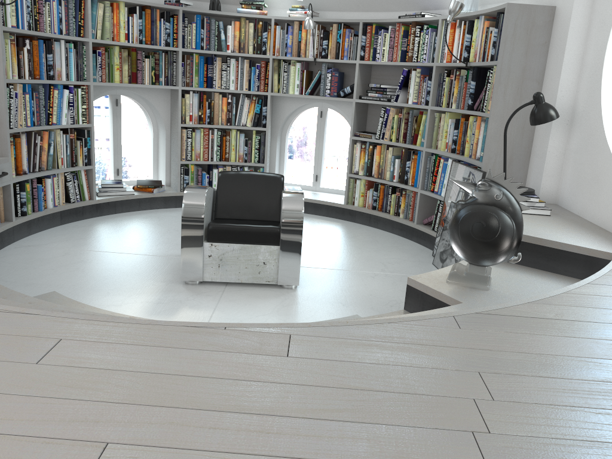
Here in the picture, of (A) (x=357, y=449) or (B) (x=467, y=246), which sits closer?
(A) (x=357, y=449)

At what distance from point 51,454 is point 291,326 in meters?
0.75

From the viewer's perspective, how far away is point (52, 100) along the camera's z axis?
453 centimetres

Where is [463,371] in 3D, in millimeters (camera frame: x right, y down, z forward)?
(421, 422, 1418)

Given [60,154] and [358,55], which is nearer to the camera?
[60,154]

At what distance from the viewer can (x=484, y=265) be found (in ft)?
8.15

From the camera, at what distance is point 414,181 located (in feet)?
16.7

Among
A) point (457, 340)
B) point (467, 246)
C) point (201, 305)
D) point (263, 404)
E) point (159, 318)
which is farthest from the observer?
point (201, 305)

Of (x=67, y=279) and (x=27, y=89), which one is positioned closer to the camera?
(x=67, y=279)

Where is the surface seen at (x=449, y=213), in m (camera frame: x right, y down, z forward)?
(1.18, 0.00, 4.36)

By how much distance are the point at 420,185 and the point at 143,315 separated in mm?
2865

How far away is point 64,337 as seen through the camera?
1.44m

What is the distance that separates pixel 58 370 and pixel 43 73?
3.87 m

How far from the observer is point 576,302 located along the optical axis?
6.42 feet

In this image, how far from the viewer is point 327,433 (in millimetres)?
1127

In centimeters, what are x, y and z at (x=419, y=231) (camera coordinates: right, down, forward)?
(108, 17, 501)

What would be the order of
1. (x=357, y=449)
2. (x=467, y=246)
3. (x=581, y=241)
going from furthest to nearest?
(x=581, y=241) > (x=467, y=246) > (x=357, y=449)

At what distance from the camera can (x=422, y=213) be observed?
16.6 ft

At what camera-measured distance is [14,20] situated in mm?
4050

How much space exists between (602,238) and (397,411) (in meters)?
2.23

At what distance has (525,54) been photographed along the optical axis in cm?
381

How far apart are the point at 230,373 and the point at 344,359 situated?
1.03ft

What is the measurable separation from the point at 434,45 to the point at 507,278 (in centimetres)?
277
